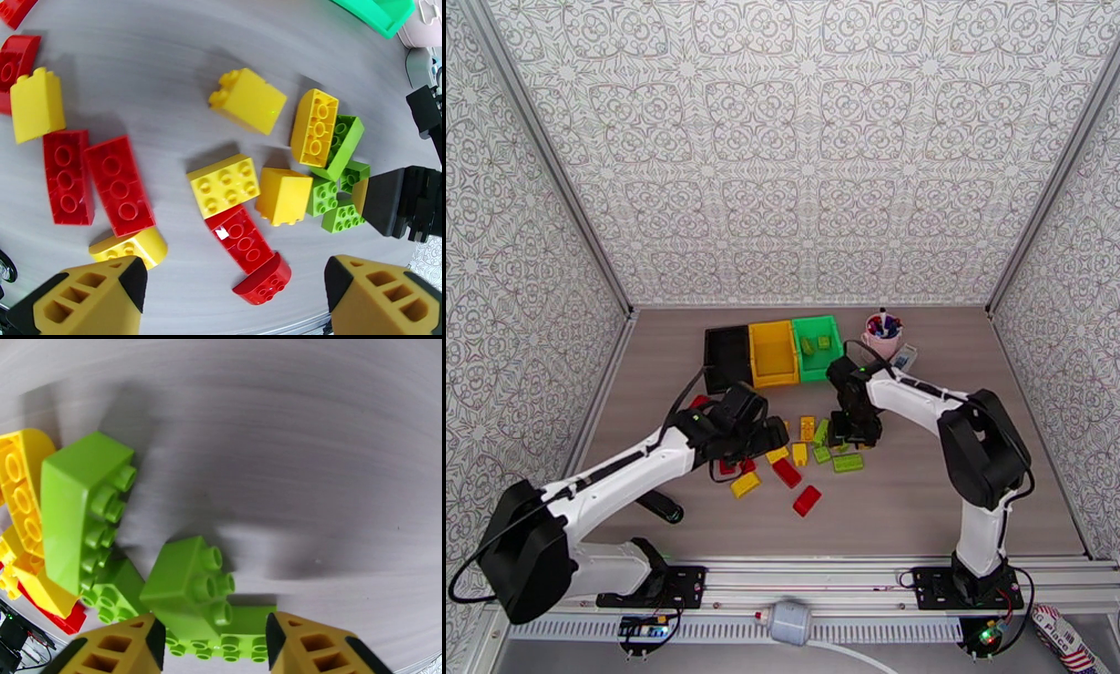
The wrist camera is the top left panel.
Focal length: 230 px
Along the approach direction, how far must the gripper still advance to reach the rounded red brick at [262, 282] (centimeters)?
about 6.8 cm
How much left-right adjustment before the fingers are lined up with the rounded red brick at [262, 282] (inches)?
right 1.2 in
